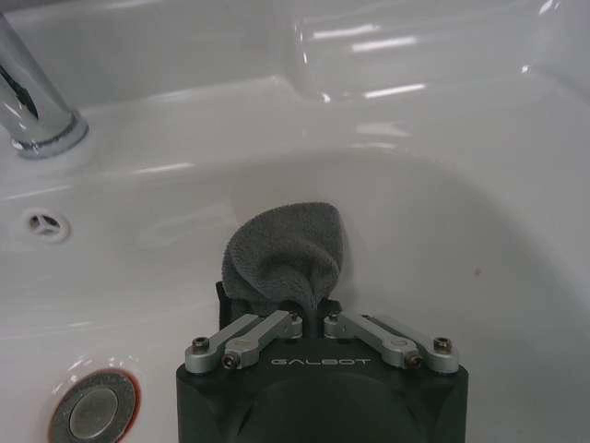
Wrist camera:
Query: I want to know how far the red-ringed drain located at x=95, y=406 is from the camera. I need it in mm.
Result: I'd estimate 266 mm.
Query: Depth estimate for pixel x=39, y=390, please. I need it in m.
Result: 0.27 m, roughly.
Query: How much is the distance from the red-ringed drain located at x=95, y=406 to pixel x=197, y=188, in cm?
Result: Somewhere around 18 cm.
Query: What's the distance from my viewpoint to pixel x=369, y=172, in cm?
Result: Approximately 21 cm.
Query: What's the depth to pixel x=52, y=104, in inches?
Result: The camera is 10 in from pixel x=52, y=104.
